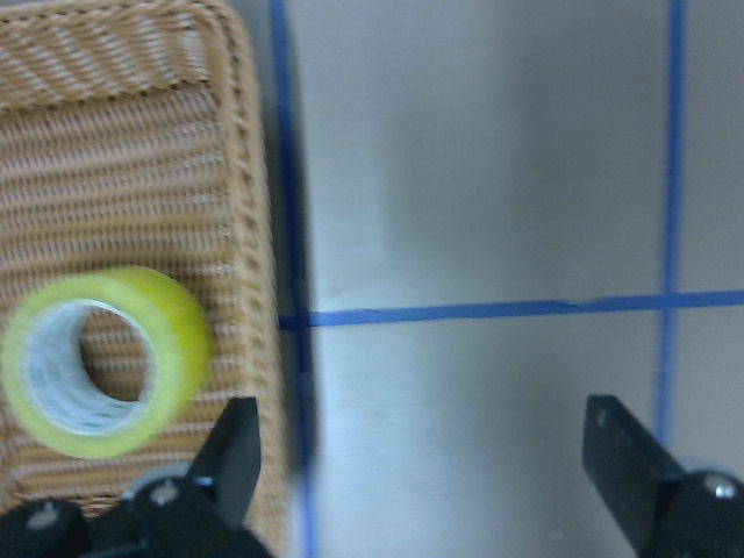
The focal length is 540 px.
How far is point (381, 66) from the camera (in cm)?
33.7
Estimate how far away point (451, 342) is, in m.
0.360
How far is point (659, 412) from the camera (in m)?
0.358
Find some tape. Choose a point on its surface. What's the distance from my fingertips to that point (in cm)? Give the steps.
Where the fingertips would meet: pixel (420, 409), depth ~ 15.9 cm
Tape: pixel (52, 398), depth ~ 33.5 cm
Ahead = object depth - fingertip depth = 33.5 - 15.9 = 17.6 cm
Right of the fingertips ~ -21.4 cm
Down from the fingertips ~ 3.6 cm
Straight-line distance = sqrt(ahead**2 + right**2 + down**2) = sqrt(17.6**2 + (-21.4)**2 + 3.6**2) = 27.9 cm
